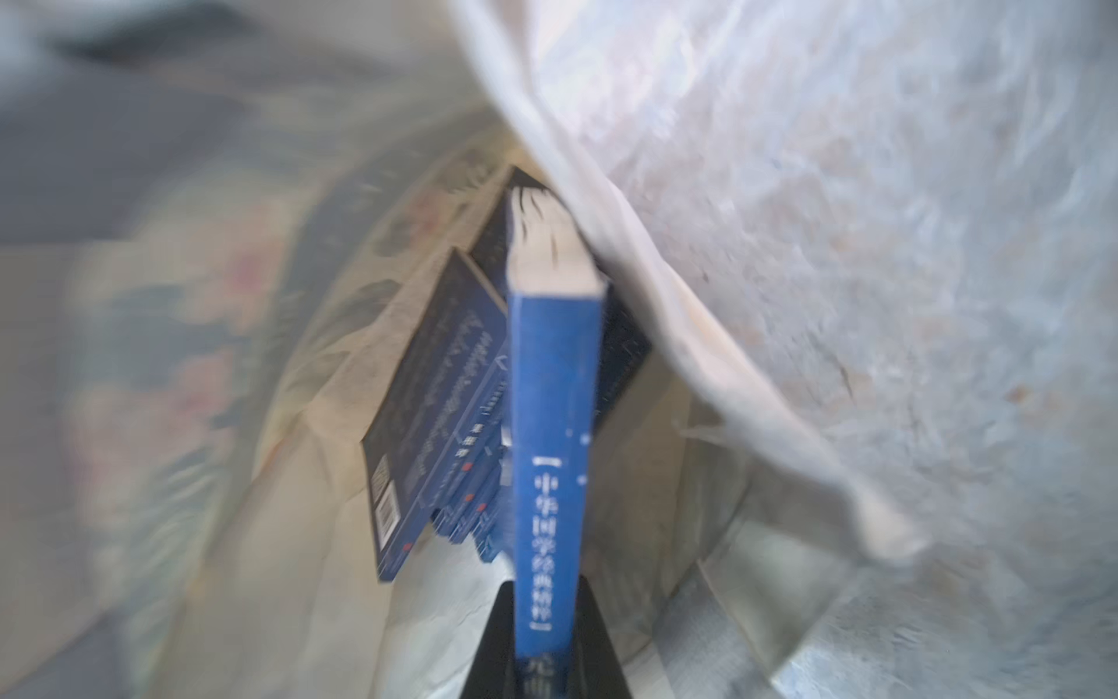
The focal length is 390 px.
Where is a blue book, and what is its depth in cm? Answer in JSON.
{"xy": [561, 338], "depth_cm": 5.3}
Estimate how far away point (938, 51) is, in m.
0.164
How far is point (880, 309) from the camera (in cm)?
15.6
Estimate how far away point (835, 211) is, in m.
0.177
